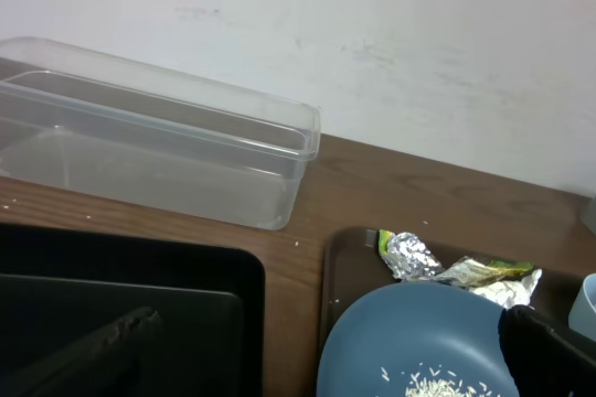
What's the forward offset of the dark-blue bowl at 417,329 from the fingertips along the tool axis in cm? Roughly is fine.
Answer: approximately 15 cm
Left or right of the gripper: the black tray at 56,275?
Answer: left
In the end effector's frame, what is the left/right and up/down move toward the dark-blue bowl in cm? Roughly is fine.
Answer: right: 7 cm; down: 15 cm
Would the gripper still be short of the black tray at 56,275 after advancing 30 cm in the direction it points? True or false?
Answer: false
